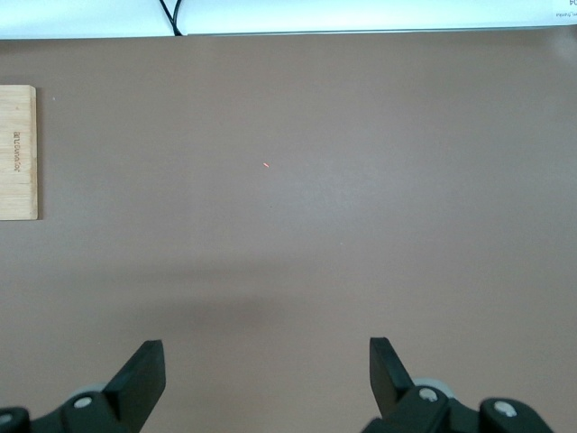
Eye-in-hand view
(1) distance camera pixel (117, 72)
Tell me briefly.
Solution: Estimated at 62.6 cm.
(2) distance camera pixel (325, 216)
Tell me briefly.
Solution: Estimated at 62.8 cm.
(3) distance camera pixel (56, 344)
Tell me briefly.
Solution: Estimated at 62.2 cm.
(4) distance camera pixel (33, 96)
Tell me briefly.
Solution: Estimated at 62.0 cm.
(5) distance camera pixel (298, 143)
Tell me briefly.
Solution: Estimated at 62.8 cm.
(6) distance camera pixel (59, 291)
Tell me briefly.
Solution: Estimated at 62.2 cm.
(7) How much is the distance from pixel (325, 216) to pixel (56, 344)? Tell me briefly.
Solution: approx 53.6 cm
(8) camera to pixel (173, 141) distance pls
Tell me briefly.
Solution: It's roughly 62.6 cm from the lens.
